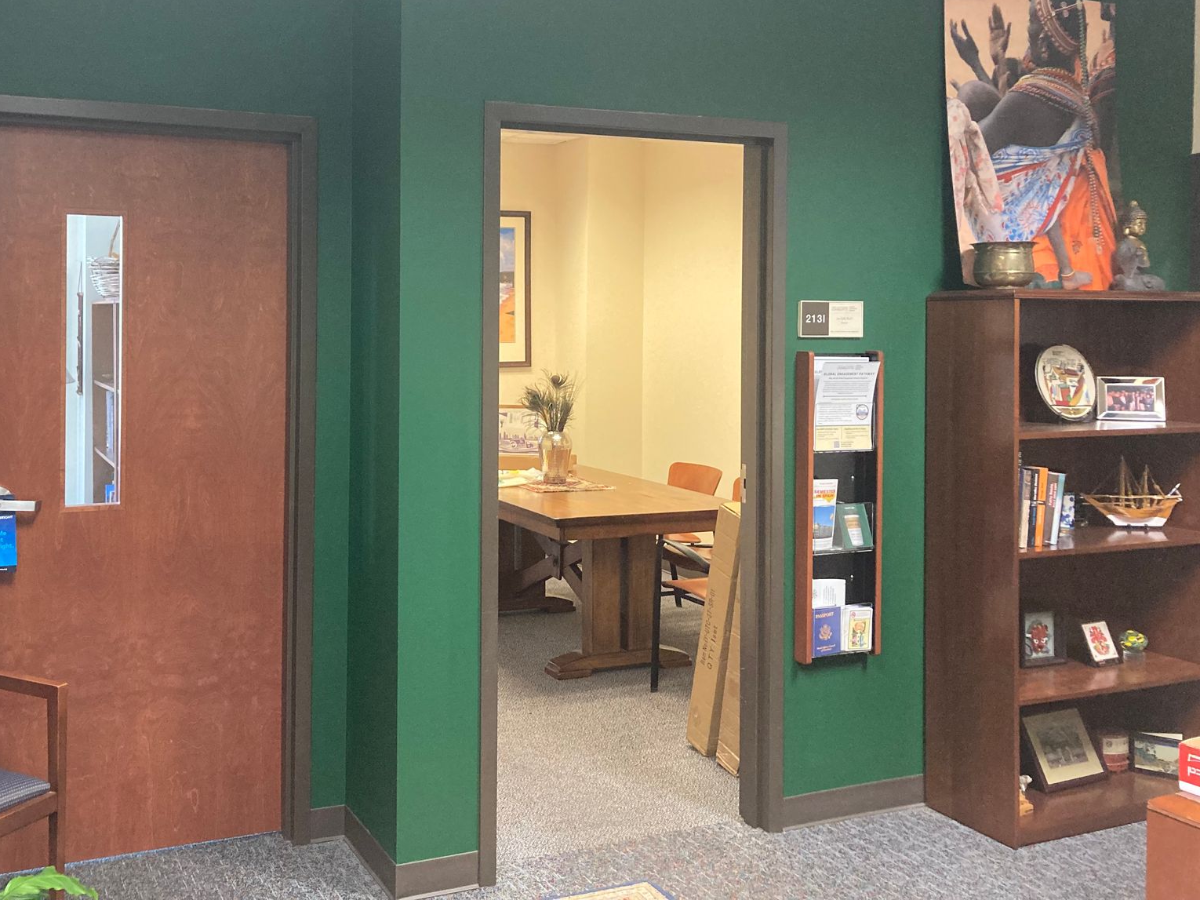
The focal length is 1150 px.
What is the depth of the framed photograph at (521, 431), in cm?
633.2
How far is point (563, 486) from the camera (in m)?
5.184
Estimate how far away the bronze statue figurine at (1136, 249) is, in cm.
358.2
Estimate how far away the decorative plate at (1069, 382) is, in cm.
343.9
